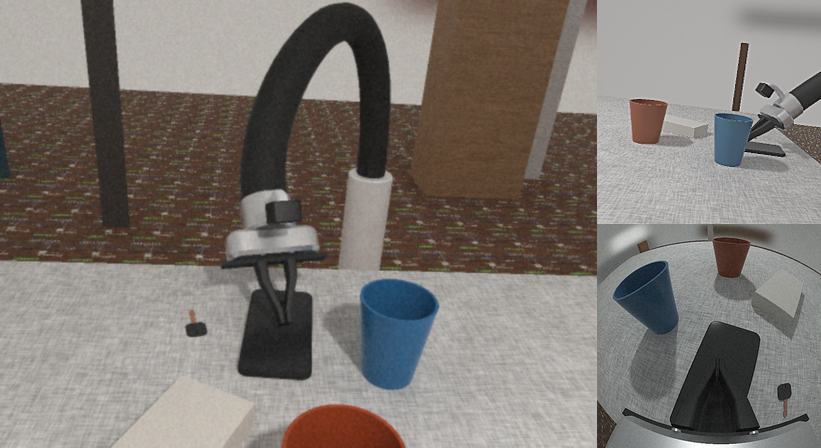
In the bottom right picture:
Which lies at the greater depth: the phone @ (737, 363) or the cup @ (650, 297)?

It's the phone.

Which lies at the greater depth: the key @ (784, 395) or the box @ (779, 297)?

It's the box.

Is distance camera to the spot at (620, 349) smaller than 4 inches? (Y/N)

N

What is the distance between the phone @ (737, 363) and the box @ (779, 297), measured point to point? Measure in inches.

~5.4 inches

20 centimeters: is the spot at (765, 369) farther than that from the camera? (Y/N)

N

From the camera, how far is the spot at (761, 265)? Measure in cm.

26.8 centimeters from the camera.

